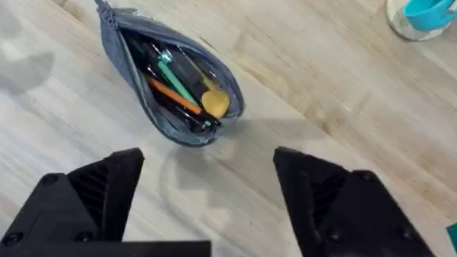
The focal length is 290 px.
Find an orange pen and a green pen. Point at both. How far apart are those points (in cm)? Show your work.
Orange pen: pixel (171, 97), depth ≈ 40.6 cm
Green pen: pixel (176, 81), depth ≈ 40.7 cm
Difference across the image ≈ 2.3 cm
Depth difference = 40.7 - 40.6 = 0.1 cm
Straight-line distance = √(difference across the image² + depth difference²) = √(2.3² + 0.1²) = 2.3 cm
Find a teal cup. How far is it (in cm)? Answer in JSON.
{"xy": [424, 13], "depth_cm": 35.3}
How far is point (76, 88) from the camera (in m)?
0.446
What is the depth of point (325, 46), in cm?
43.6
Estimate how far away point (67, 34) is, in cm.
44.2
